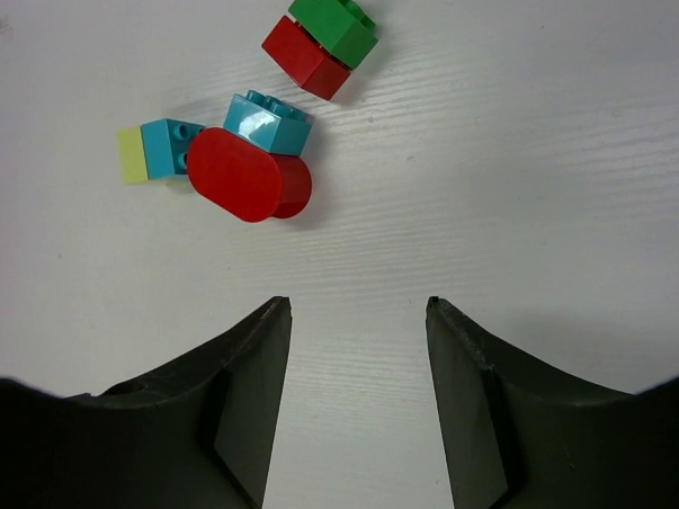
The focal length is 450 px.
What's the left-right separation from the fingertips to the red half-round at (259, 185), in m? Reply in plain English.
To be in line with the red half-round at (259, 185), the fingertips should slide 0.049 meters left.
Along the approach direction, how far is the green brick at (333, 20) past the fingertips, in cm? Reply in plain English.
Along where the gripper points, the separation between its tips and the green brick at (333, 20) is 12.5 centimeters.
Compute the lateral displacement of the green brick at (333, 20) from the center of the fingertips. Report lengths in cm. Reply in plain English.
The left/right gap between the gripper fingers and the green brick at (333, 20) measures 1.1 centimeters left.
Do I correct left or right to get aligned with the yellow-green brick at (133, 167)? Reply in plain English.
Measured against the claw, the yellow-green brick at (133, 167) lies left.
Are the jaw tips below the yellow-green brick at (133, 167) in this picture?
Yes.
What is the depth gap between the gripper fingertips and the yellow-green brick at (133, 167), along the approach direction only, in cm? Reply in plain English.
Moving straight along its axis, the tool tip reaches the level of the yellow-green brick at (133, 167) after 11.7 centimeters.
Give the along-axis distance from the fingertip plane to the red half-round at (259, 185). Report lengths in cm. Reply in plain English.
Moving straight along its axis, the tool tip reaches the level of the red half-round at (259, 185) after 8.7 centimeters.
